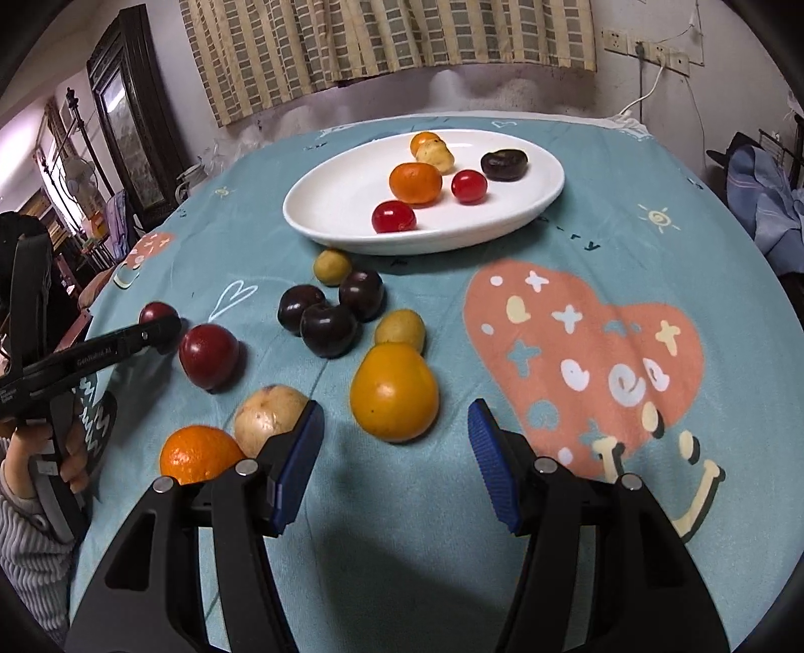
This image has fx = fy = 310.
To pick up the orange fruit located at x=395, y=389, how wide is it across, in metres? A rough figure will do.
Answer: My estimate is 0.04 m.
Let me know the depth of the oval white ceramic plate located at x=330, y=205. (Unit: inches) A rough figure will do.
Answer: I'd estimate 11 in.
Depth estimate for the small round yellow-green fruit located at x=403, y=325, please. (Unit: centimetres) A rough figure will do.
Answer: The depth is 15 cm.
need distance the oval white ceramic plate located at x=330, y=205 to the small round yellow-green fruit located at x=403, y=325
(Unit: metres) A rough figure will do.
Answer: Around 0.20 m.
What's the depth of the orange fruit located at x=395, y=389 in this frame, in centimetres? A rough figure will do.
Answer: Around 12 cm.
